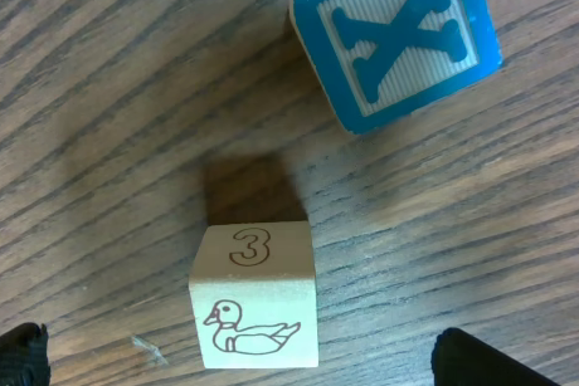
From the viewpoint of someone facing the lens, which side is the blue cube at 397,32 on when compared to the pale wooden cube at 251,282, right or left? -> left
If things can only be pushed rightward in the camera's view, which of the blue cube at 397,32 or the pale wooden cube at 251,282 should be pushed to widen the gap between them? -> the blue cube
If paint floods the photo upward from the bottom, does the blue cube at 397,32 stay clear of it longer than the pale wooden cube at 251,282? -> yes
